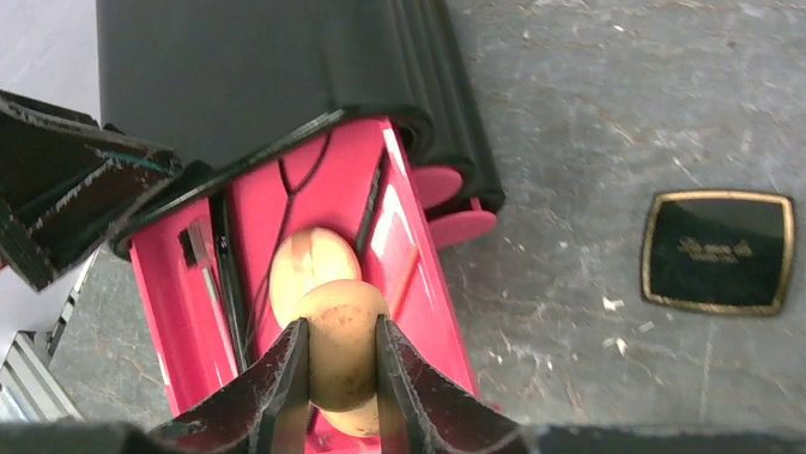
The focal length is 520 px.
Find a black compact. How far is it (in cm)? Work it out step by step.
Position in the image: (719, 234)
Edge pixels: (713, 311), (721, 191)
Span in pixels = √((721 − 713)² + (311 − 191)²) = 120 px
Physical span ≈ 6.5 cm
Depth = focal length × physical span / span in pixels = 520 × 6.5 / 120 = 28.2 cm
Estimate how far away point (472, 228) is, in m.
0.33
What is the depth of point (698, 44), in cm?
30.6
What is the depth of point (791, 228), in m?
0.26
